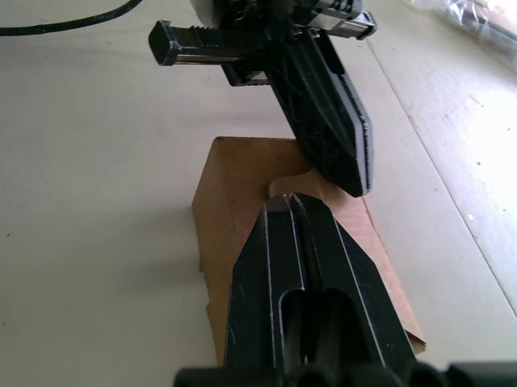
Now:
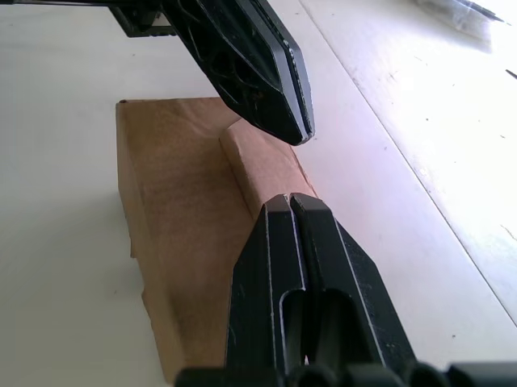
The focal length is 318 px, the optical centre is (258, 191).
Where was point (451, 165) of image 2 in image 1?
[500, 213]
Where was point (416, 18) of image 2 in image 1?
[475, 59]
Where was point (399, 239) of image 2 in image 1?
[443, 282]
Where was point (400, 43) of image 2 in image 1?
[457, 83]
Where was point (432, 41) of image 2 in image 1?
[490, 83]
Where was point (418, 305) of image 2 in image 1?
[458, 352]
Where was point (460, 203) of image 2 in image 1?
[506, 253]
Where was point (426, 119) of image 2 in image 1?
[478, 163]
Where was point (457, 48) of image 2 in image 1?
[516, 92]
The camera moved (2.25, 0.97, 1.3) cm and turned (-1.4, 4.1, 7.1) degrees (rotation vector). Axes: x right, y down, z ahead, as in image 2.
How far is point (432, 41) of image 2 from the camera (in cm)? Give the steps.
Match in image 1: (490, 83)
Lens distortion: too large to triangulate
Depth ~ 36.4 cm
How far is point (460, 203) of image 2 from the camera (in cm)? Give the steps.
Match in image 1: (506, 253)
Lens distortion: too large to triangulate
Depth ~ 24.1 cm
